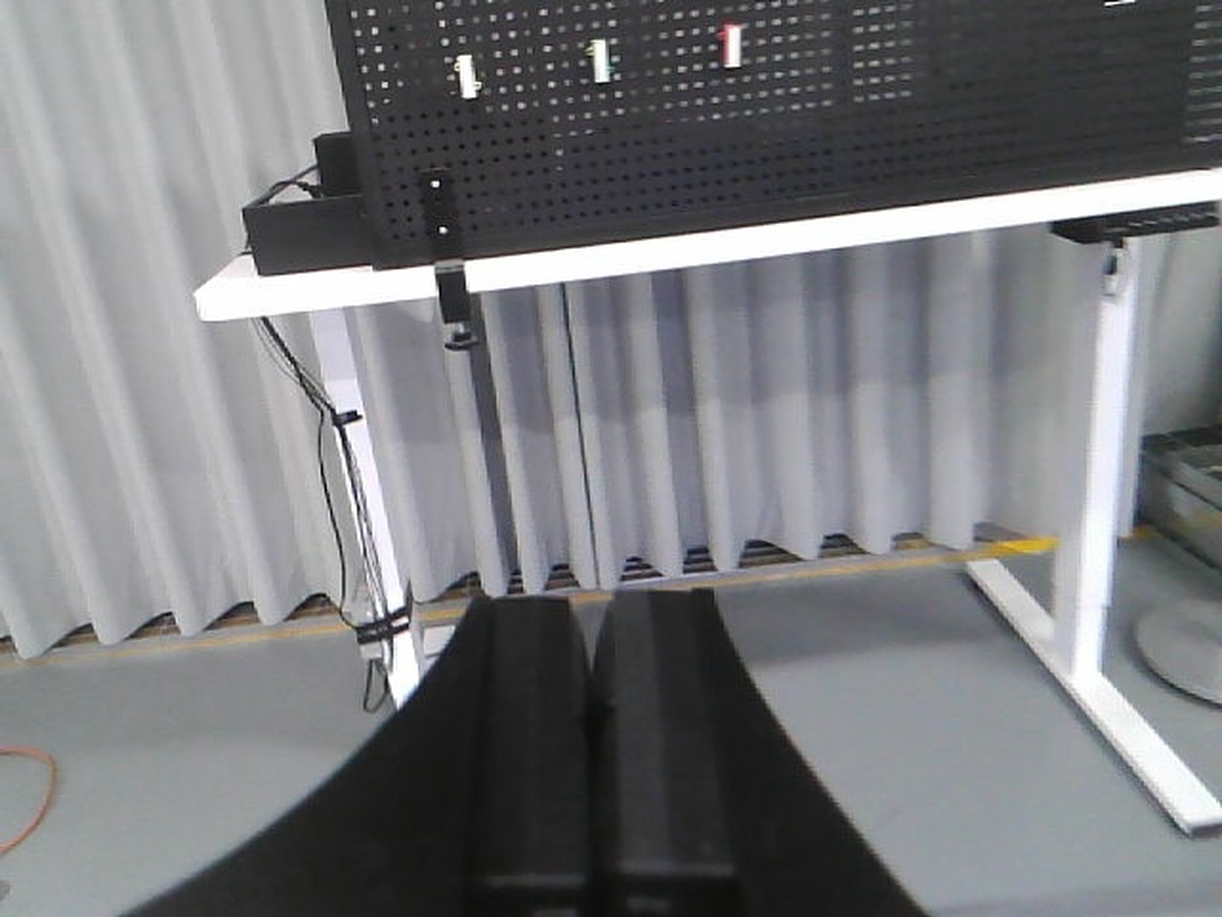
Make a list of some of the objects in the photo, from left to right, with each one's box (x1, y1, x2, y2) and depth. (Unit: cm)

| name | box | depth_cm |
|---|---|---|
| white curtain | [0, 0, 1222, 655] | 175.4 |
| black pegboard | [327, 0, 1222, 267] | 90.9 |

